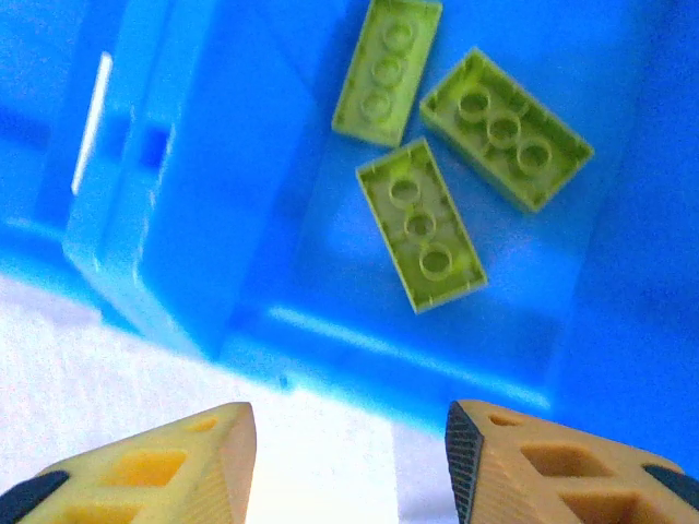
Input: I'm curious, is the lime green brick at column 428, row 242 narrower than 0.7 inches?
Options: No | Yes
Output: No
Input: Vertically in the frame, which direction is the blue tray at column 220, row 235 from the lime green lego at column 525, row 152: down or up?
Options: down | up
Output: down
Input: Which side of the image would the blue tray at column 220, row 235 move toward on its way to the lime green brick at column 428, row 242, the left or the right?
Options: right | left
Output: right
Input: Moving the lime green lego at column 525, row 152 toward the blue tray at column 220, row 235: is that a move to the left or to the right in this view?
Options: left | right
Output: left
